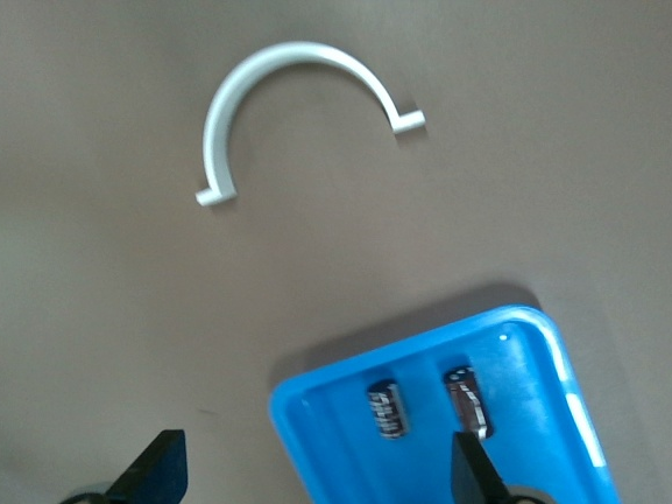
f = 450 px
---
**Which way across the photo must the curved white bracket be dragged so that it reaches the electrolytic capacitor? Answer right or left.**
right

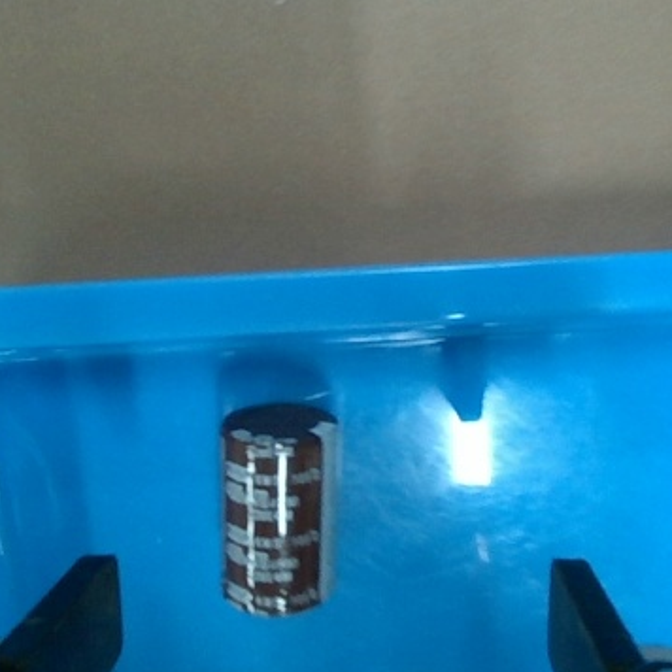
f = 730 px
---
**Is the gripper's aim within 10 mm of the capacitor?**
No.

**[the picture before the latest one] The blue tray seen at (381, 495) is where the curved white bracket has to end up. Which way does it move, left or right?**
right

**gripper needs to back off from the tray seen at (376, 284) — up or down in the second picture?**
down

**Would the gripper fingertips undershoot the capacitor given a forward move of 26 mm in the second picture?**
No.

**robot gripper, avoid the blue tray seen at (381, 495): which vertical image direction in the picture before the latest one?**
up

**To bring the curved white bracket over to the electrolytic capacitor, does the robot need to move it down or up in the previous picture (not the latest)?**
down

